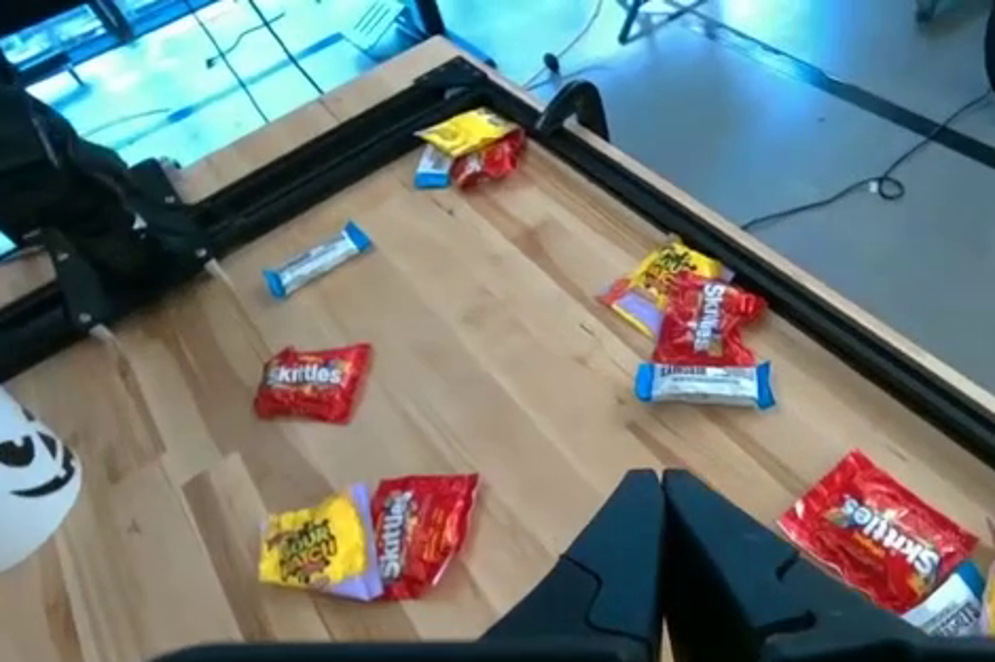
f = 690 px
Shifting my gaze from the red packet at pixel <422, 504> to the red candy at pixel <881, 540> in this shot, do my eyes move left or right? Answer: right
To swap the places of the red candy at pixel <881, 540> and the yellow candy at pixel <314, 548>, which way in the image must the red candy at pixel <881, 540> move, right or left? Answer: left
